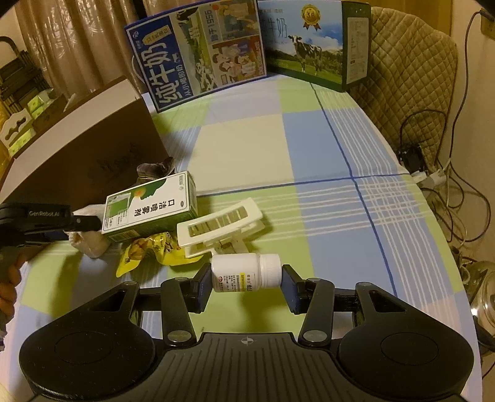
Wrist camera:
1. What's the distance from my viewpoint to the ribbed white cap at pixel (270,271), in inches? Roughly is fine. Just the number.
5
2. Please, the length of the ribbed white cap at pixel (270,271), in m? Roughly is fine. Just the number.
0.02
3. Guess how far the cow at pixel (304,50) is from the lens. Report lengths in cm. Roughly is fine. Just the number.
40
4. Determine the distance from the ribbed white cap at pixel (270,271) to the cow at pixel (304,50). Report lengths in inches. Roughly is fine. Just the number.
19
